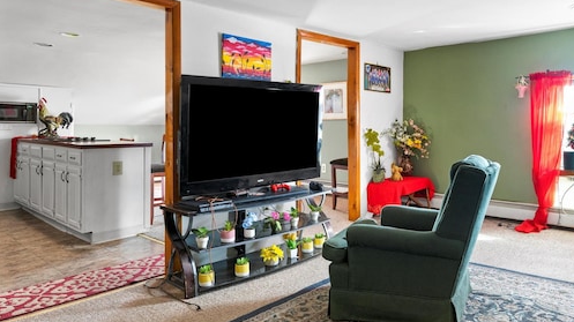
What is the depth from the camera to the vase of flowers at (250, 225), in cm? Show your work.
Edge pixels: (251, 211), (247, 239)
Real span parallel to the image plane ≈ 22.9 cm
Span in the image = √((251 − 247)² + (239 − 211)²) = 28 px
Focal length ≈ 410 px
Distance from the camera = focal length × real span / span in the image = 410 × 22.9 / 28 = 335.3 cm
